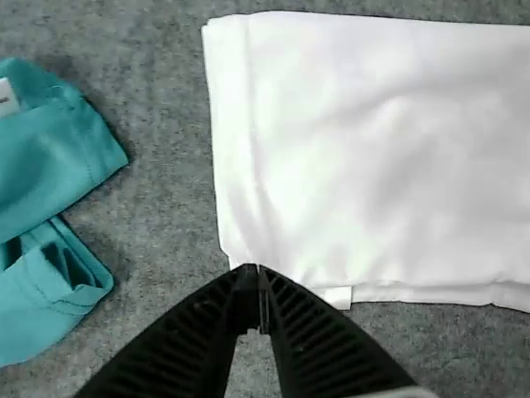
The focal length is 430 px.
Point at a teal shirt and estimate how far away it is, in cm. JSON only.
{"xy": [37, 173], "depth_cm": 20.3}
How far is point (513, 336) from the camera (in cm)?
23.2
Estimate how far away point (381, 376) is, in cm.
8.4
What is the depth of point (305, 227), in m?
0.219
